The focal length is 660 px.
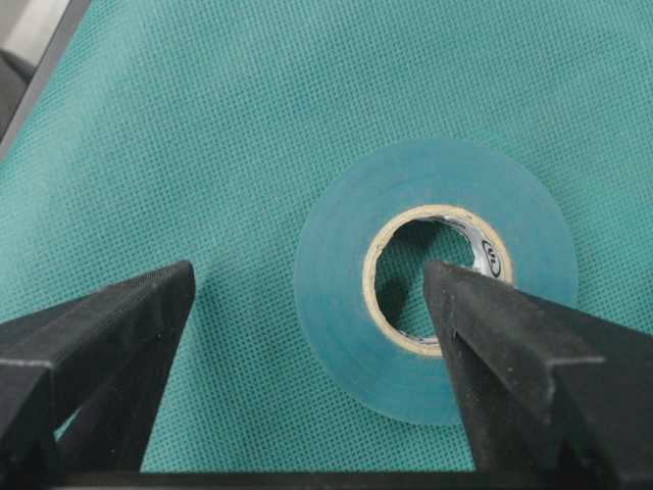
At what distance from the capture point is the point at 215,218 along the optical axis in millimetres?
172

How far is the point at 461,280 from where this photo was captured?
13.0cm

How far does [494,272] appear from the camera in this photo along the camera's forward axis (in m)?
0.162

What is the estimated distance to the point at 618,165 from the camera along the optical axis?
0.581ft

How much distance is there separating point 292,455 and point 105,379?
7.9 cm

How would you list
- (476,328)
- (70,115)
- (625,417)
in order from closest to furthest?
1. (625,417)
2. (476,328)
3. (70,115)

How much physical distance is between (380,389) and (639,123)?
0.100m

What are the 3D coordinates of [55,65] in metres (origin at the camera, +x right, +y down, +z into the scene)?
(-0.069, -0.049, 0.172)

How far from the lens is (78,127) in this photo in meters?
0.171

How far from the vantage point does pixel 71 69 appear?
0.172 meters

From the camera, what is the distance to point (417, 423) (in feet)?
0.531

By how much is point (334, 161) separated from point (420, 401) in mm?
65

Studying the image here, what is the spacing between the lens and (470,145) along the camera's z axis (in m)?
0.168

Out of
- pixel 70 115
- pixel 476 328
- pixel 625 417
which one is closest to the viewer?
pixel 625 417

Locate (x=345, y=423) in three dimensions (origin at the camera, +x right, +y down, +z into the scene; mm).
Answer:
(6, 44, 172)

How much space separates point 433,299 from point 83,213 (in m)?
0.092

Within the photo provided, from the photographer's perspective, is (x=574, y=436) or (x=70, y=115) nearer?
(x=574, y=436)

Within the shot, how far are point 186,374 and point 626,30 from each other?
149mm

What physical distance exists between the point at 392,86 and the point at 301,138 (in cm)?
2.8

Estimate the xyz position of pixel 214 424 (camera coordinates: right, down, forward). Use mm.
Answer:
(-28, 44, 171)

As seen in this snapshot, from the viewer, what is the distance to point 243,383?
0.172 metres

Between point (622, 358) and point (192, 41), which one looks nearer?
point (622, 358)

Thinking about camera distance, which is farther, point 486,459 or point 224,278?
point 224,278
